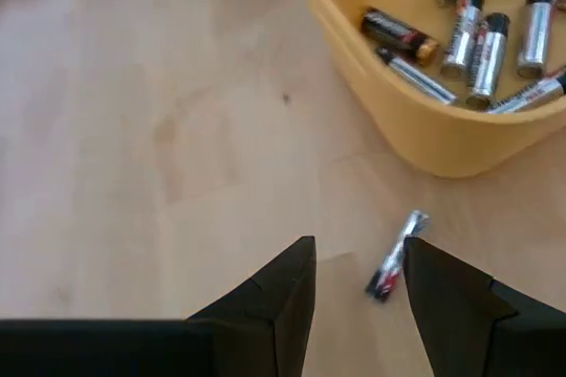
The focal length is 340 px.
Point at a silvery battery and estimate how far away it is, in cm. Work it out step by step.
Location: (494, 29)
Endpoints: (473, 57), (502, 64)
Size in the image = √((502 - 473)² + (64 - 57)²) = 30 px
Physical size ≈ 1.4 cm
Distance from the camera = focal length × physical size / size in the image = 340 × 1.4 / 30 = 15.9 cm
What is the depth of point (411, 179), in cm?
16.1
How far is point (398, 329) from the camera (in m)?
0.141
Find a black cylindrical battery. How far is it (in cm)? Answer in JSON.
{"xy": [382, 26], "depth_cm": 18.0}
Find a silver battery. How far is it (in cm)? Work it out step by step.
Location: (534, 53)
Endpoints: (523, 37), (548, 40)
Size in the image = √((548 - 523)² + (40 - 37)²) = 25 px
Physical size ≈ 1.2 cm
Distance from the camera = focal length × physical size / size in the image = 340 × 1.2 / 25 = 16.3 cm
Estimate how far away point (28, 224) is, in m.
0.188
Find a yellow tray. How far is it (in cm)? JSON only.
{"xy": [454, 140], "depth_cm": 10.3}
